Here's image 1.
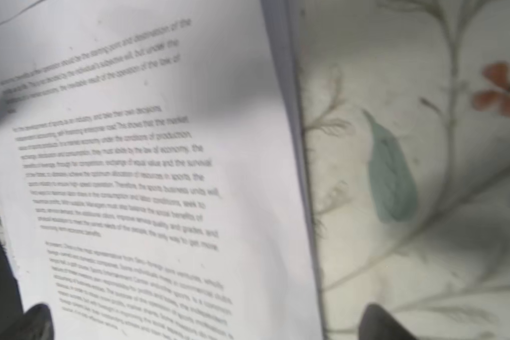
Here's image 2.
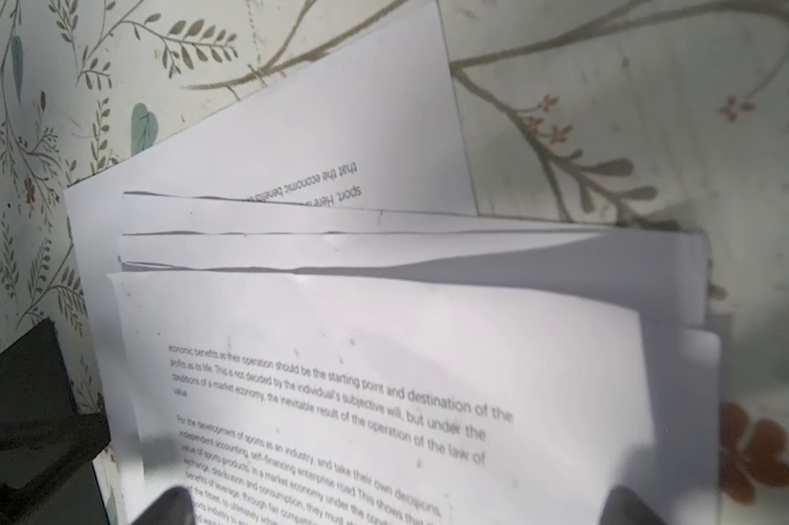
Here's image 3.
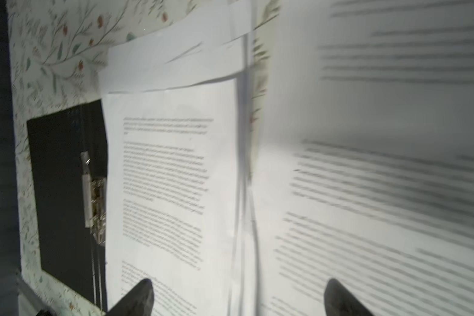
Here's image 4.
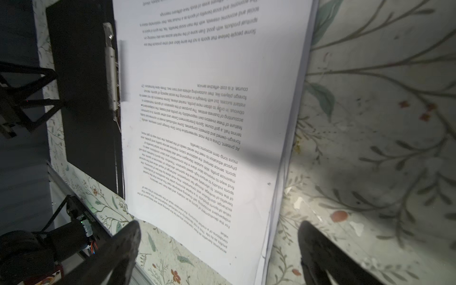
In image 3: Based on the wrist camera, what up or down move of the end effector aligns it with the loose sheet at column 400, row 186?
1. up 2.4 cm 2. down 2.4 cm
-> 1
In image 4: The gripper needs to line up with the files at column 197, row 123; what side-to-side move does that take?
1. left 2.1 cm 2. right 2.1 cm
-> 1
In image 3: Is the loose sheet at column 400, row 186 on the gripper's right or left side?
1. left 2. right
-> 2
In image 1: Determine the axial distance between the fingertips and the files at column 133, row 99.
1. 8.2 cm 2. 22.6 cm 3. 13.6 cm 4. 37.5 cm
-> 1
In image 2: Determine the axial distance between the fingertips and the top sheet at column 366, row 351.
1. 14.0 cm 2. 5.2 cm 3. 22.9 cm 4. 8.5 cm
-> 2
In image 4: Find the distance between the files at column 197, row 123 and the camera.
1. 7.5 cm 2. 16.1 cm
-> 2
